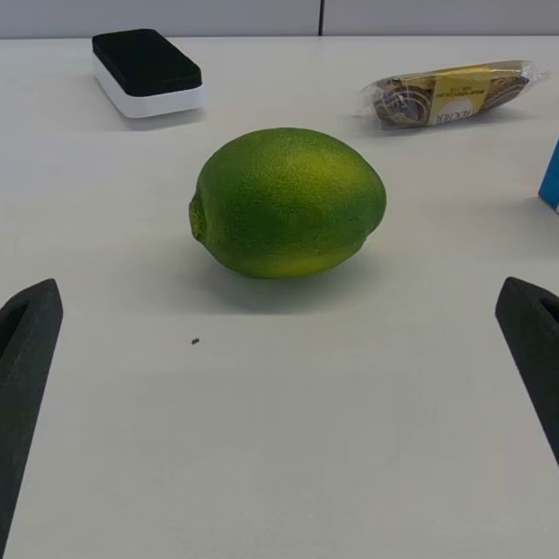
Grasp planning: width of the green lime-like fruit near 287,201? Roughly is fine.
9cm
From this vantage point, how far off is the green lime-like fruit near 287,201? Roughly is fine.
24cm
